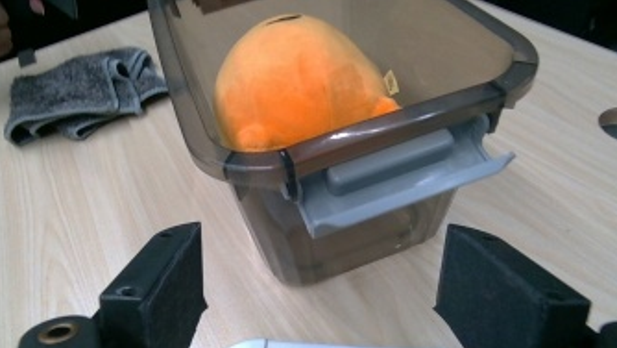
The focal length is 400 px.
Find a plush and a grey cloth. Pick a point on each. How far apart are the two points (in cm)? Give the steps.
Plush: pixel (300, 86), depth ~ 23.9 cm
Grey cloth: pixel (96, 89), depth ~ 41.1 cm
Offset in the image plane ~ 20.8 cm
Depth offset = 41.1 - 23.9 = 17.2 cm
Distance = sqrt(offset in the image plane**2 + depth offset**2) = sqrt(20.8**2 + 17.2**2) = 27.0 cm
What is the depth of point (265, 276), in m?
0.274
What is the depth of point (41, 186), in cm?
37.0
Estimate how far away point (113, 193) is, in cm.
35.0
